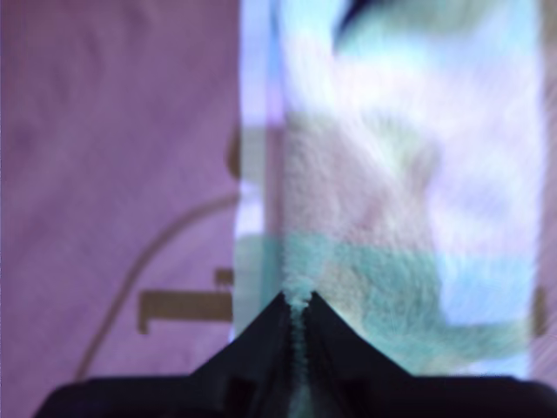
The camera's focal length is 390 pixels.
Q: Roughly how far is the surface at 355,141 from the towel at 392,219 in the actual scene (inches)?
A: 1.4 inches
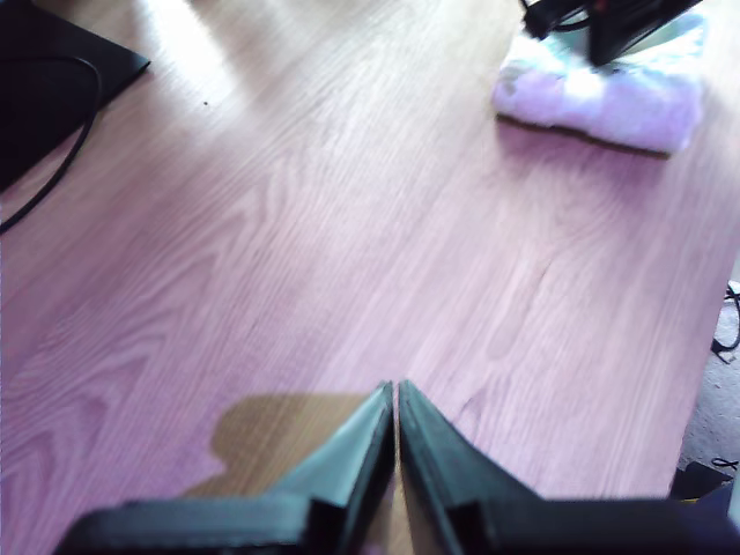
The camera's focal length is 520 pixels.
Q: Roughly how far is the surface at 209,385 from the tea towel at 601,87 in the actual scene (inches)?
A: 11.4 inches
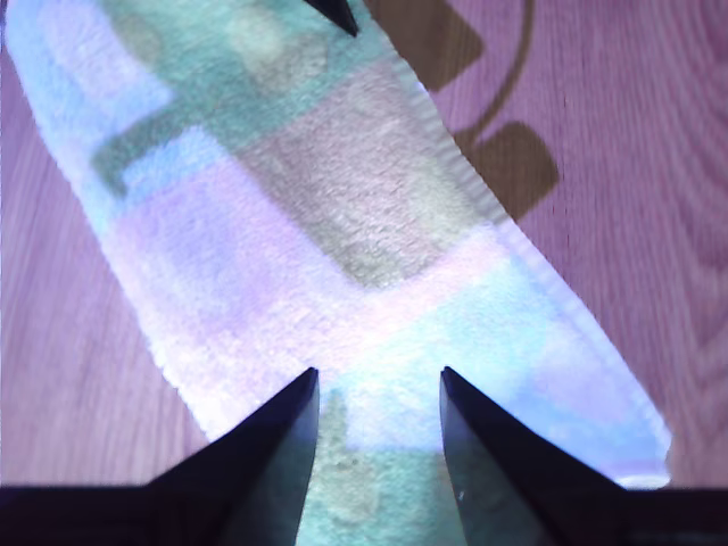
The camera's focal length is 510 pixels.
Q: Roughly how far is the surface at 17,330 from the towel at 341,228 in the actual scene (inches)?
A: 4.4 inches
